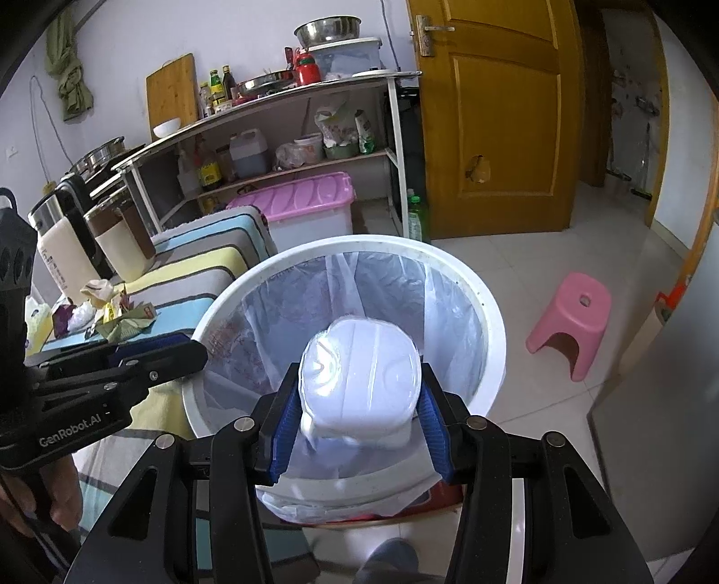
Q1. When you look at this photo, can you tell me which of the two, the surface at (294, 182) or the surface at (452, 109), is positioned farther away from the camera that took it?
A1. The surface at (294, 182).

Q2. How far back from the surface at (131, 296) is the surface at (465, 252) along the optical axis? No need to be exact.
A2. Approximately 0.82 m.

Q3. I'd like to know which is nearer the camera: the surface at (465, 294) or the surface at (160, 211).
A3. That's the surface at (465, 294).

